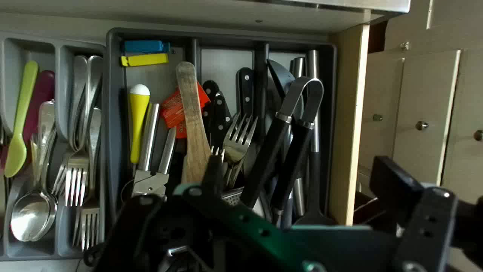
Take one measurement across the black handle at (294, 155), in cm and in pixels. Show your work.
Actual size ≈ 13.2 cm
Endpoints: (279, 210), (303, 126)
Size in pixels = √((303 − 279)² + (210 − 126)²) = 87 px
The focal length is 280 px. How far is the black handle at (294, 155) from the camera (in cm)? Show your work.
Distance = focal length × actual size / size in pixels = 280 × 13.2 / 87 = 42.5 cm
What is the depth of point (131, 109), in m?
0.40
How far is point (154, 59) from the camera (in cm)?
41.0
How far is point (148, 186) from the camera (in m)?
0.41
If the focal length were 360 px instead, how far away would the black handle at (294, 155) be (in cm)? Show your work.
Distance = focal length × actual size / size in pixels = 360 × 13.2 / 87 = 54.6 cm
